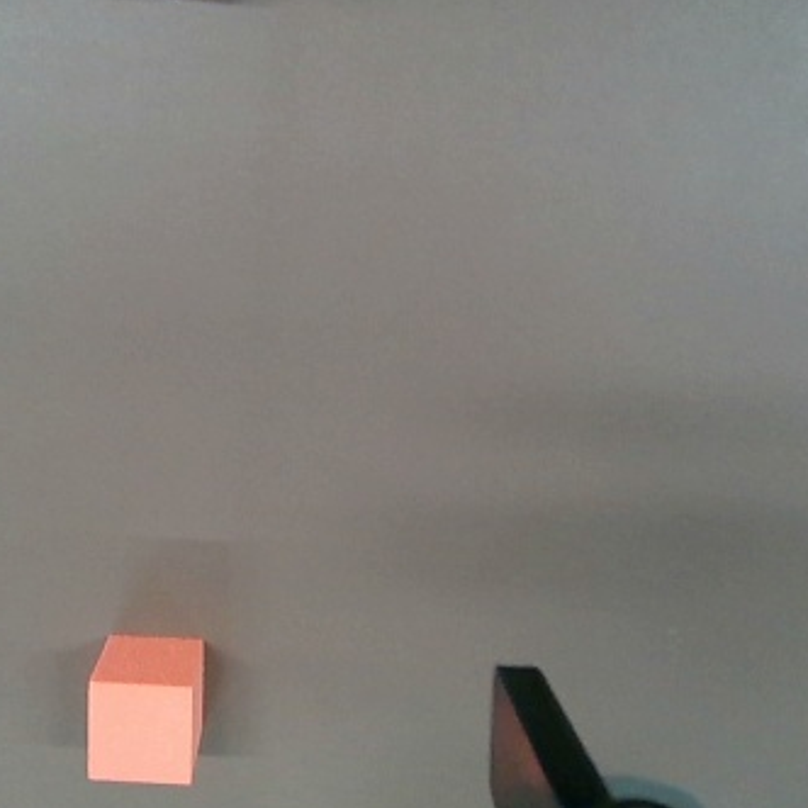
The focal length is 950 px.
> If you guide a person facing the camera toward the orange block at <147, 682> by clock directions, with 12 straight ahead, is it closer to 9 o'clock or 3 o'clock?
3 o'clock.
> Would the orange block at <147, 682> be cut away before the middle if you cropped the photo bit by bit from its right side?
No.
